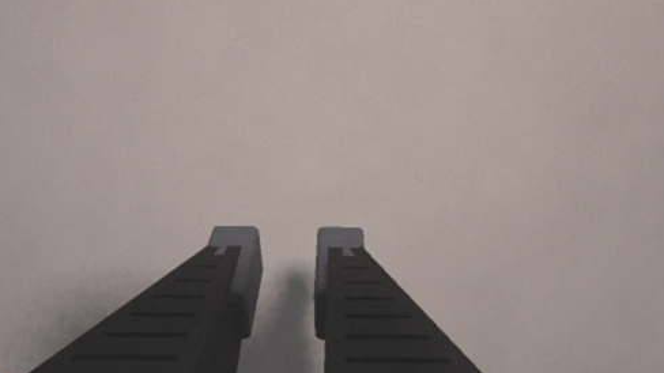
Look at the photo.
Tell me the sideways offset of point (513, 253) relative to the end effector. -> Right 75mm
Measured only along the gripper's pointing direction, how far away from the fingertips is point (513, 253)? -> 45mm
